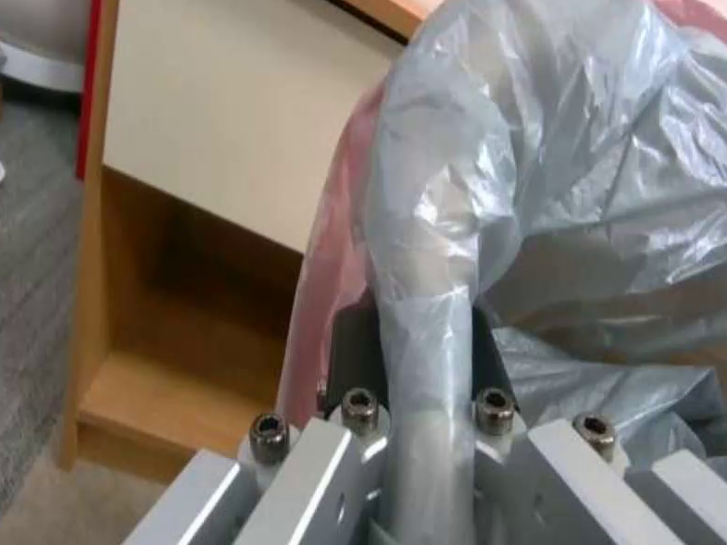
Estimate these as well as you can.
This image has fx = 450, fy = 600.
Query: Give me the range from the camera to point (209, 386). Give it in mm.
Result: 527 millimeters
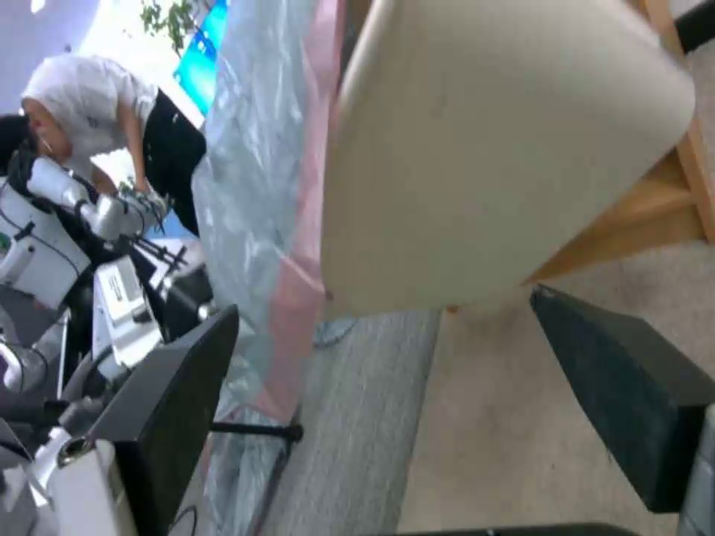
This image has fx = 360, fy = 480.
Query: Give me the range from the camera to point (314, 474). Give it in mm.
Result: 764 millimeters
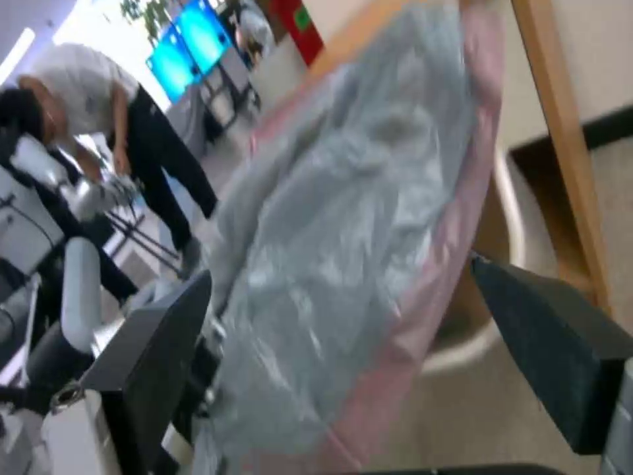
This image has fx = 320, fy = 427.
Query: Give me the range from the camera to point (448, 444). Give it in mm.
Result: 559 millimeters
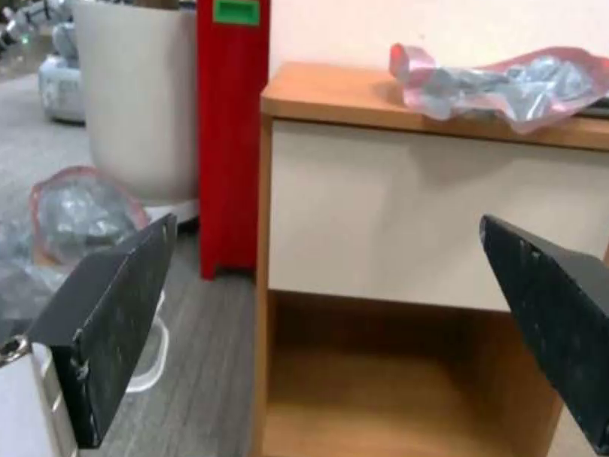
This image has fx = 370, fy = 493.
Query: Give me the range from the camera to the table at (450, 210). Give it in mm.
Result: 384 millimeters
